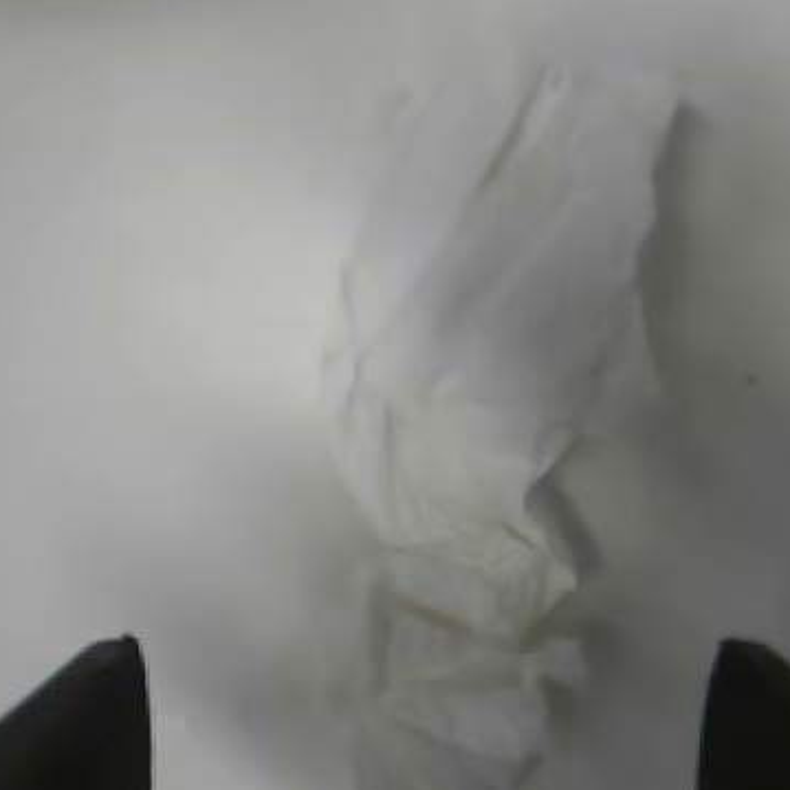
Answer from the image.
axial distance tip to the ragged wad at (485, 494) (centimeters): 5.9
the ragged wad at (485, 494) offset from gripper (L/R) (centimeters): right: 1.2
